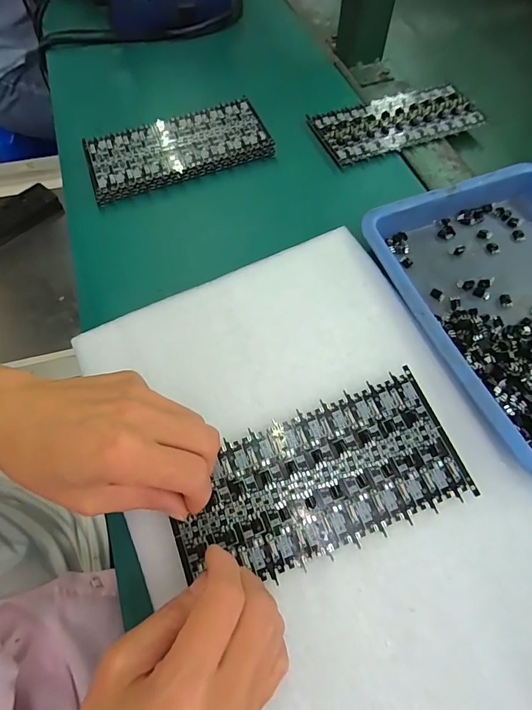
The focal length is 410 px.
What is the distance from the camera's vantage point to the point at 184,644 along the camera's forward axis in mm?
158

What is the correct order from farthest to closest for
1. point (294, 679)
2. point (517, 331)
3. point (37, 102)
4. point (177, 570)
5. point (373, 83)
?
1. point (37, 102)
2. point (373, 83)
3. point (517, 331)
4. point (177, 570)
5. point (294, 679)

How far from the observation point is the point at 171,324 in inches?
11.38

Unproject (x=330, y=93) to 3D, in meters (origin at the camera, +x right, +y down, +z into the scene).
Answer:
(0.067, -0.272, 0.429)

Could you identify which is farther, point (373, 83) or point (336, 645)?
point (373, 83)

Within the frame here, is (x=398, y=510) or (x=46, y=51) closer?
(x=398, y=510)

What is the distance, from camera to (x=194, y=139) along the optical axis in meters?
0.387

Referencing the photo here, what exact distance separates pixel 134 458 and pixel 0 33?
98.1 centimetres

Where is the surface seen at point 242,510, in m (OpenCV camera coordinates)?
(-0.013, 0.087, 0.229)

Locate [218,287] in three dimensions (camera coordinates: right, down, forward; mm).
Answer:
(-34, -49, 300)

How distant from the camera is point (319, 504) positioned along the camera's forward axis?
0.229 m

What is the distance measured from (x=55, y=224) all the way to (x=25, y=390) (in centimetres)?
50.2

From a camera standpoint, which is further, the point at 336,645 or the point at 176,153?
the point at 176,153

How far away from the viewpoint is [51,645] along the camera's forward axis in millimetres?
278

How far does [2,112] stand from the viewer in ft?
2.790

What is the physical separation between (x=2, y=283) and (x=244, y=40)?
45.2cm

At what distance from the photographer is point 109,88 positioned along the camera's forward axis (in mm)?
502

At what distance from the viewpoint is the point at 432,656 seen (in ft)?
0.654

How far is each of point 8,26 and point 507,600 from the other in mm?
1110

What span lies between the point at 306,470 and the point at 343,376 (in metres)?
0.063

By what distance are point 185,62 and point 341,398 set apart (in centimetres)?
47.8

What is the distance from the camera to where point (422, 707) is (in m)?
0.191

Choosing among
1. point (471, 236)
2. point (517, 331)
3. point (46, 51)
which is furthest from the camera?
point (46, 51)
